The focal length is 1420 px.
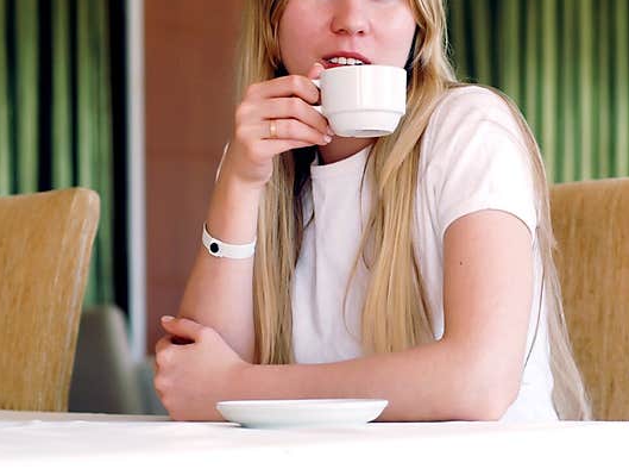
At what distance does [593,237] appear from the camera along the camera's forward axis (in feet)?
5.37

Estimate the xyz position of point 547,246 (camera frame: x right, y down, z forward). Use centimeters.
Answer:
(26, 1, 158)

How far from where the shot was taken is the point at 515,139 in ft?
5.01

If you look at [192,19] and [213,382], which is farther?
[192,19]

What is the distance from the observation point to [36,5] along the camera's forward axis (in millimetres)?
4322

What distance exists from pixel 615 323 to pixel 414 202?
11.0 inches

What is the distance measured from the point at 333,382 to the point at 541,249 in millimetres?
412

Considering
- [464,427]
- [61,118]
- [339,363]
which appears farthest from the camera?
[61,118]

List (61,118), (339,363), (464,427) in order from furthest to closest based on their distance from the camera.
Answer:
(61,118), (339,363), (464,427)

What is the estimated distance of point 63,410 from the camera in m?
1.89

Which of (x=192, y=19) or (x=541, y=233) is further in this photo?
(x=192, y=19)

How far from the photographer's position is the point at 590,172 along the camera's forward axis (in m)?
5.74

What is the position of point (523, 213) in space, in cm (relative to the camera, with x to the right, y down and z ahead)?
(21, -2, 140)

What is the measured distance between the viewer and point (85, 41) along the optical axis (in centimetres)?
439

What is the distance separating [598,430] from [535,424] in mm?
59

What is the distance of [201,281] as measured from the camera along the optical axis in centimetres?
158

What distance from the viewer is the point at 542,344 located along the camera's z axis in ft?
5.17

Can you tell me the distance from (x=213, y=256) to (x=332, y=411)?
0.57 metres

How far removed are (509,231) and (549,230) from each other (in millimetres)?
205

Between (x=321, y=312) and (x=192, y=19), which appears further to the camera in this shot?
(x=192, y=19)

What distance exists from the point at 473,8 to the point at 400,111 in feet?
13.7

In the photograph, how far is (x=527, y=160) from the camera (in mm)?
1509

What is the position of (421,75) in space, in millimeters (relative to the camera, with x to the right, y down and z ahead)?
(127, -189, 1680)
